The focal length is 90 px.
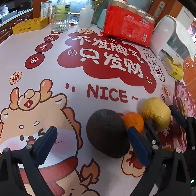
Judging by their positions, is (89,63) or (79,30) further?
(79,30)

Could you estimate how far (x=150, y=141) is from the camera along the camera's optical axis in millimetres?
123

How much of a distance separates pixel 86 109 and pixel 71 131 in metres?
0.05

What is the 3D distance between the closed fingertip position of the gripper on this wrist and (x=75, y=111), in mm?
44

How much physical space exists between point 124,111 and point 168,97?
225 mm

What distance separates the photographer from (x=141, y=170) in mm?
133

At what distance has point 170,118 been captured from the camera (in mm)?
140

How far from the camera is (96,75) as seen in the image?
0.692ft

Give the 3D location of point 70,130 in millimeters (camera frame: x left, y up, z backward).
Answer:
(44, -53, -140)

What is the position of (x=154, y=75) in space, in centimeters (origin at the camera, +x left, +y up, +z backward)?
(-21.7, 8.7, -30.1)

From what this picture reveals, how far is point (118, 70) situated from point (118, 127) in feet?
0.58

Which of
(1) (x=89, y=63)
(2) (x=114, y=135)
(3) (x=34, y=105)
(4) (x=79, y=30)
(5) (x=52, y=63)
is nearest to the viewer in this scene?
(2) (x=114, y=135)

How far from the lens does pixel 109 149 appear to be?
0.359 feet

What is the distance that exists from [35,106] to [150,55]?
0.53 m

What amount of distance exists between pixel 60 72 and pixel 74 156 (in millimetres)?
170

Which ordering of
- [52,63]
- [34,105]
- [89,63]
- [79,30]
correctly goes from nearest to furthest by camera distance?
[34,105] < [52,63] < [89,63] < [79,30]

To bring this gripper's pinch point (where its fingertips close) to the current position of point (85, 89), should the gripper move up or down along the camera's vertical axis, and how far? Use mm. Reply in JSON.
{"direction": "up", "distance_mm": 59}

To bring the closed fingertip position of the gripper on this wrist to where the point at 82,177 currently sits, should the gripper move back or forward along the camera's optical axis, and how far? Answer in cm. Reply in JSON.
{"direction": "back", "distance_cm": 2.2}

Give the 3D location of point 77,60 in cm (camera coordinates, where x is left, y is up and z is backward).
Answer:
(5.1, 9.8, -22.1)

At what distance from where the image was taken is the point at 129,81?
9.22 inches

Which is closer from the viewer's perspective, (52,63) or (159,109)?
(159,109)

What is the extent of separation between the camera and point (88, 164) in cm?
12.1

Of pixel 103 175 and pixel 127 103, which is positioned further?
pixel 127 103

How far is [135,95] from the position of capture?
8.61 inches

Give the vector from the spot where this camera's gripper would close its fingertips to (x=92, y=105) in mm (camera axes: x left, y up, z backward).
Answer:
(0, 27, -44)

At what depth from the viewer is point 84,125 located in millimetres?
151

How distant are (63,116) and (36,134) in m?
0.06
